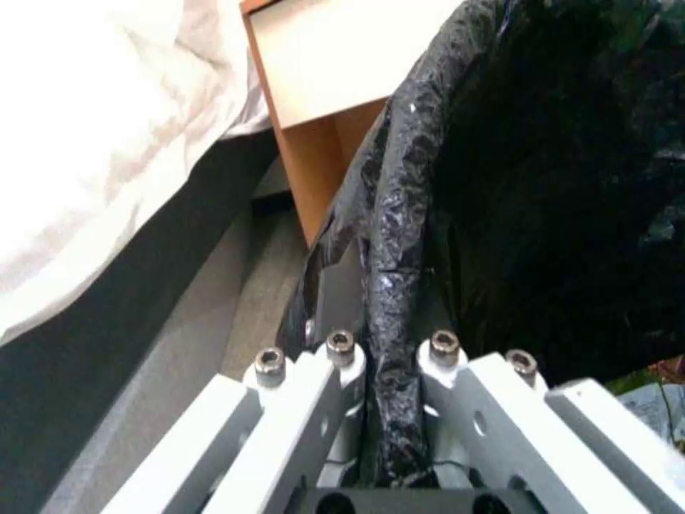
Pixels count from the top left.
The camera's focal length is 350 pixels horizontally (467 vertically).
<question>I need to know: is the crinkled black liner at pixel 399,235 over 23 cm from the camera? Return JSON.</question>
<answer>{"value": false}</answer>
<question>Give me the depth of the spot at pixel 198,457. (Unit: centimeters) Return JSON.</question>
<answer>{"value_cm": 6.7}</answer>
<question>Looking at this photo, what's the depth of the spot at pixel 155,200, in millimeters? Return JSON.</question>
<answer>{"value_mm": 403}</answer>
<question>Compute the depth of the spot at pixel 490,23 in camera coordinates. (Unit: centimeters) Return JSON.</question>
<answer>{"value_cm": 12.2}</answer>
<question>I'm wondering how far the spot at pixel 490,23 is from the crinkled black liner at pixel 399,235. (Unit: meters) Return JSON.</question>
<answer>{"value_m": 0.070}</answer>
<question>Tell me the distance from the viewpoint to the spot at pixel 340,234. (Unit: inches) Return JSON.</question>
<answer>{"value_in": 5.2}</answer>
